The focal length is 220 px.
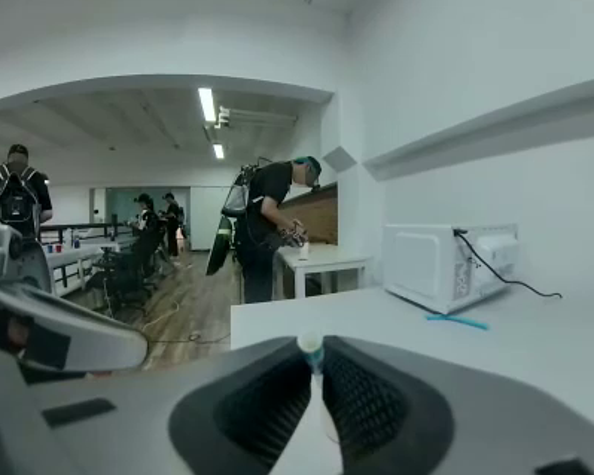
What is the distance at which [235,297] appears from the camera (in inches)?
113.94

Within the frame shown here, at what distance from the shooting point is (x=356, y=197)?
1761 mm

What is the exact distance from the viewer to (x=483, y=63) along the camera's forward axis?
0.64 m

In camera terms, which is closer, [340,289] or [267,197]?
[267,197]

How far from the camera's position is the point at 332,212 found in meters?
2.80

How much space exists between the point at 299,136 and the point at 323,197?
133.2cm

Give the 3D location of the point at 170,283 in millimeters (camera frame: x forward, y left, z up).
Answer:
(3352, 2025, -746)

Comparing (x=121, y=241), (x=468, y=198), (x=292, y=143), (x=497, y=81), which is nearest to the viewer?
(x=497, y=81)

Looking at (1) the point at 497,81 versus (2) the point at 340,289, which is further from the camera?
(2) the point at 340,289

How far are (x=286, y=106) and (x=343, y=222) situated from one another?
2749 millimetres

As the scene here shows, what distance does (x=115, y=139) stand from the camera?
4.36 metres

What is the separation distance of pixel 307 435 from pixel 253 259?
4.368 ft

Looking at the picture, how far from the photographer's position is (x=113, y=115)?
146.49 inches

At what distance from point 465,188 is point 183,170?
5419mm

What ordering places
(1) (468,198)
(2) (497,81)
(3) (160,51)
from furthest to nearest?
(3) (160,51), (1) (468,198), (2) (497,81)

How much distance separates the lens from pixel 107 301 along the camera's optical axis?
6.102ft

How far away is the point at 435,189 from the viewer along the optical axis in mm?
1183

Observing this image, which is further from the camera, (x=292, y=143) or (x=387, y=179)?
(x=292, y=143)

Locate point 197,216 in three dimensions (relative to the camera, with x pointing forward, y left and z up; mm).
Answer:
(4947, 2289, 463)

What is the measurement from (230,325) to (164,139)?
4845 millimetres

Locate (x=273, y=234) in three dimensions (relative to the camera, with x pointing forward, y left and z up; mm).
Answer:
(1534, 163, 20)

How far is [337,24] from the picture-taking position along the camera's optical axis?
5.454 feet

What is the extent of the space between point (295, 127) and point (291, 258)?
3091 mm
